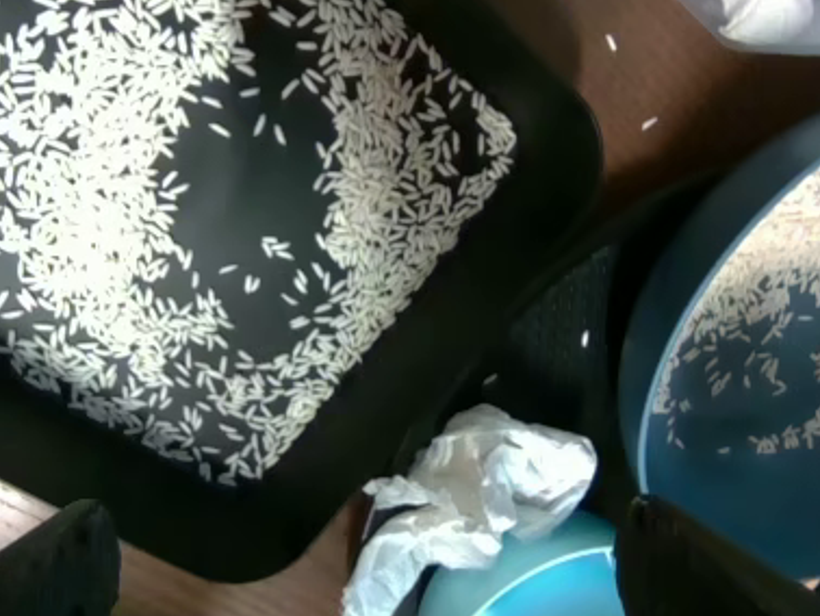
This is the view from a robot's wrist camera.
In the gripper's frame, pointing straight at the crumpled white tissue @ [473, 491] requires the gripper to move down.
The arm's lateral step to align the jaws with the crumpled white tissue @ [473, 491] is 1.4in to the right.
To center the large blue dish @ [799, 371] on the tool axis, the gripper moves 7.0in to the right and 3.4in down.
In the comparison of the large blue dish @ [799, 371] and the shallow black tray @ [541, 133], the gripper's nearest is the shallow black tray.
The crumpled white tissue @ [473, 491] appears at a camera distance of 9.5in.
